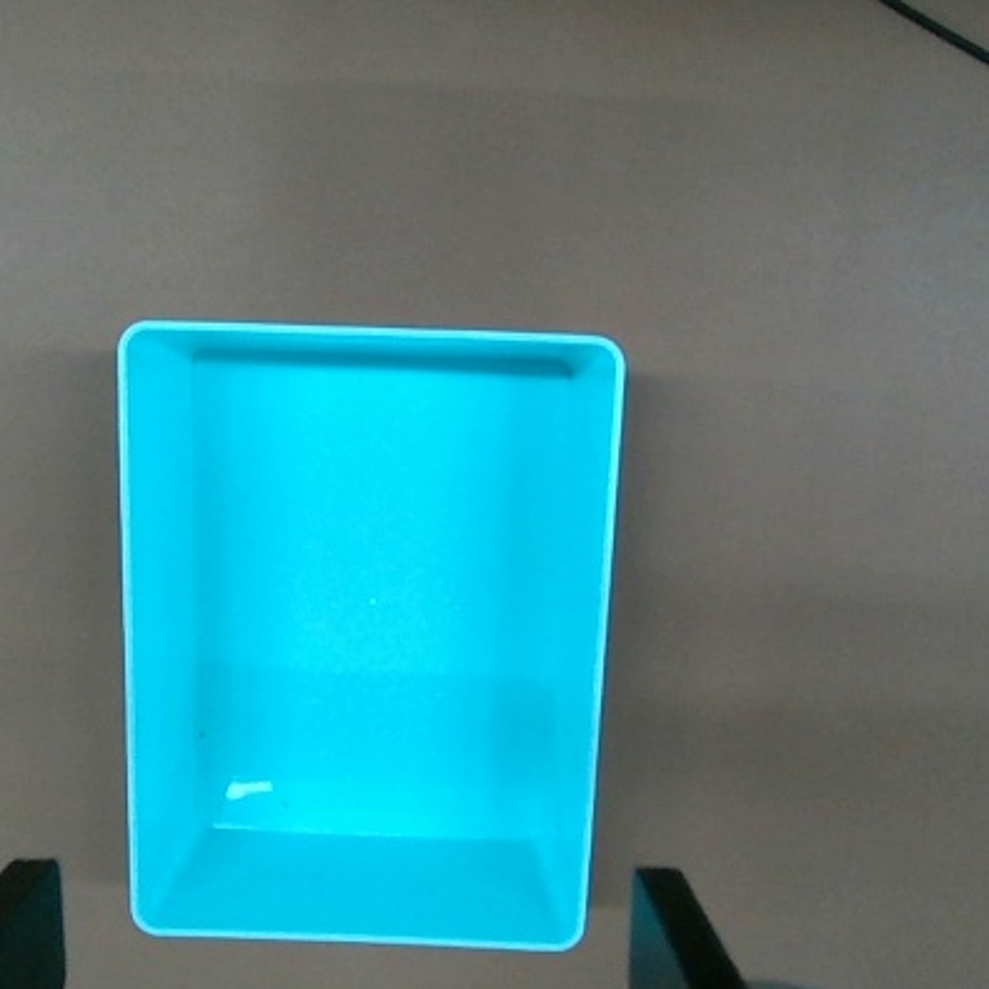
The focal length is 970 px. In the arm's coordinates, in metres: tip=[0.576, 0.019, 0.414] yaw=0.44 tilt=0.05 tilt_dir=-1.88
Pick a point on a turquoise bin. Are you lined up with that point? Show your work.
Turquoise bin: pixel (371, 512)
Spot straight below the gripper: (416, 531)
Gap right in the image: about -0.026 m
Gap up in the image: about 0.012 m
Image right, in the arm's axes = (cos(yaw), sin(yaw)) = (cos(0.44), sin(0.44)) = (0.905, 0.426)
Image up, in the arm's axes = (-sin(yaw), cos(yaw)) = (-0.426, 0.905)
Move = gap right * image right + gap up * image up = -0.026 * (0.905, 0.426) + 0.012 * (-0.426, 0.905) = (-0.029, 0.000) m
Goal = tip + move = (0.576, 0.019) + (-0.029, 0.000) = (0.547, 0.019) m
Length of the move = sqrt((-0.029)^2 + 0.000^2) = 0.029 m
Lined up (within 0.02 m)? 0.029 >= 0.02, so no
